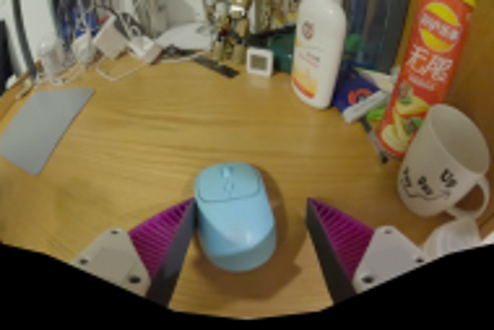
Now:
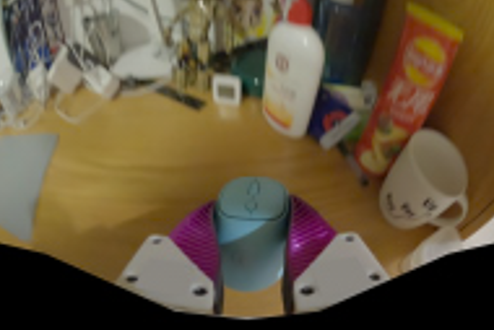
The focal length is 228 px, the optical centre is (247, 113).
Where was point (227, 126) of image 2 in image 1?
[255, 93]
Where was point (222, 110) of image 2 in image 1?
[253, 79]
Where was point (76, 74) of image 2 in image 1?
[121, 41]
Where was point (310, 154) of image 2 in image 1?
[332, 125]
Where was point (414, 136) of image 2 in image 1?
[434, 107]
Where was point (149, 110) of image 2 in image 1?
[185, 75]
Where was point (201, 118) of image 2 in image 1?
[233, 84]
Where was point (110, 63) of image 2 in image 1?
[155, 35]
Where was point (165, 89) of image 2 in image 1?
[202, 58]
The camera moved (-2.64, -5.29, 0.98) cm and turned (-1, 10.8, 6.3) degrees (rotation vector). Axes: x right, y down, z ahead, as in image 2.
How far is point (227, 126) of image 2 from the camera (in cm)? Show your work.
In image 1: (255, 93)
Lens distortion: small
With the camera's turn undone = (255, 93) rotated by (1, -10.8, -6.3) degrees = (209, 90)
Shift in y = 90 - 126 = -36 px
Pixels from centre = 90 - 113 = -23 px
Depth = (focal length × move down - pixels from centre × move ahead) / shift = (228 × (-5.29) - (-23) × 0.98) / (-36) = (-1206.12 - (-22.54)) / (-36) = -1183.58 / (-36) = 32.9 cm
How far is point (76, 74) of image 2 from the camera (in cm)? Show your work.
In image 1: (121, 41)
Lens distortion: too large to triangulate
Estimated depth ≈ 37.2 cm
